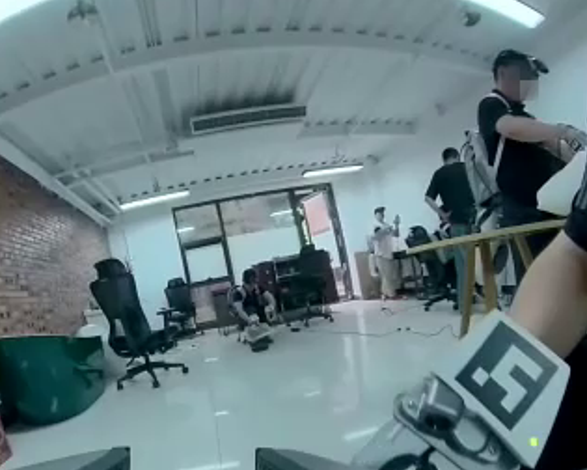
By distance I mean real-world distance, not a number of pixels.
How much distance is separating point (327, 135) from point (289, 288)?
2418mm

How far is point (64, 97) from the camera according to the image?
210.7cm

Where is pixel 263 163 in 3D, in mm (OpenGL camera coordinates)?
(-486, 1270, -5152)

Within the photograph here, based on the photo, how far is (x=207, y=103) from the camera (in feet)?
10.529

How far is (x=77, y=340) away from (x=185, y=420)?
1.043 meters

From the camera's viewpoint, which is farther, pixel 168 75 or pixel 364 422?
pixel 168 75

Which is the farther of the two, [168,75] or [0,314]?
[168,75]

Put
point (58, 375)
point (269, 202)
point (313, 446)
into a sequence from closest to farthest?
point (313, 446), point (58, 375), point (269, 202)

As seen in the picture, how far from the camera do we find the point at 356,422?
1.137 meters

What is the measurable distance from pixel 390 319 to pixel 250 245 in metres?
2.805

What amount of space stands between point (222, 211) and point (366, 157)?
309.5 centimetres

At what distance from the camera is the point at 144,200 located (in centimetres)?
457.9

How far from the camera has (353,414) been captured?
1213 millimetres

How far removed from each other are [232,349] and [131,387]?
1.315m

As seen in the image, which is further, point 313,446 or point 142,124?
point 142,124

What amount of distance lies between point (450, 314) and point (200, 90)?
3659 millimetres

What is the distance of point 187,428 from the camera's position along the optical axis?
3.776 ft

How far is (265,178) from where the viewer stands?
217.61 inches

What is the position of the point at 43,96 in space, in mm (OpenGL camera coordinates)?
(-2020, 1432, -1854)

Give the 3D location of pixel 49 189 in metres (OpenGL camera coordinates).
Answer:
(-2.889, 0.776, -2.694)

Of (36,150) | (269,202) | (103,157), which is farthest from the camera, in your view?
(269,202)

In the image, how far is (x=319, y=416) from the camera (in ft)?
4.044

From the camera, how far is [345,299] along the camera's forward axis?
583.9 cm
